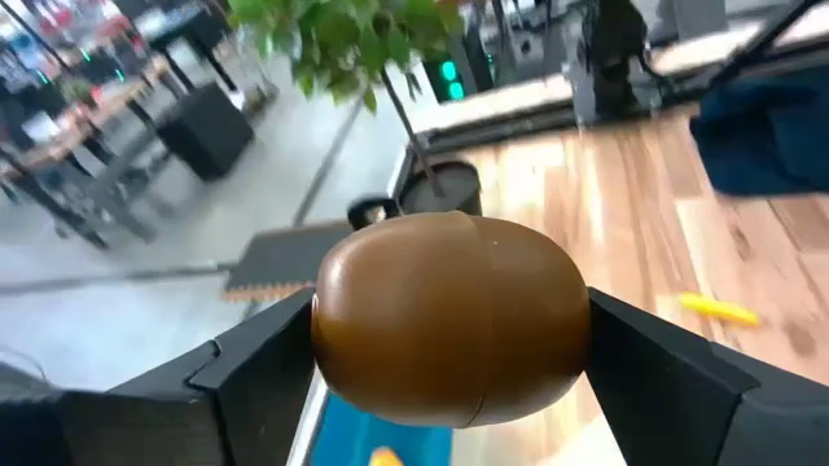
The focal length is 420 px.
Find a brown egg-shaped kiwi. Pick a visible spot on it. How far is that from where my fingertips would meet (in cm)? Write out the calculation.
Where the fingertips would meet: pixel (456, 310), depth ≈ 11.0 cm
Brown egg-shaped kiwi: pixel (450, 330), depth ≈ 7.8 cm
Forward = object depth - fingertip depth = 7.8 - 11.0 = -3.2 cm
Right of the fingertips ≈ -0.4 cm
Down from the fingertips ≈ -0.2 cm
Total distance = sqrt(forward^2 + right^2 + down^2) = sqrt((-3.2)^2 + (-0.4)^2 + (-0.2)^2) = 3.2 cm
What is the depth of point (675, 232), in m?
0.504
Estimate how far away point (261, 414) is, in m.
0.072
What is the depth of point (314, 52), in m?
0.378
